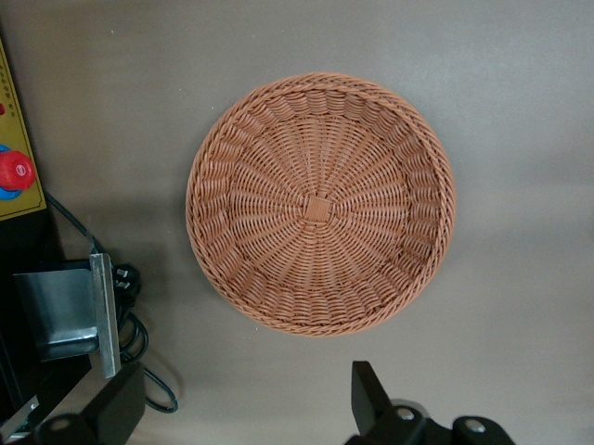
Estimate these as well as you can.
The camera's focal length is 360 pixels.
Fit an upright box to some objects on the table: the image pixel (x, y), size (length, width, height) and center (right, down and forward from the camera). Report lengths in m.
- round wicker basket: [319, 204]; [0.282, 0.279, 0.060]; [0.025, -0.013, 0.417] m

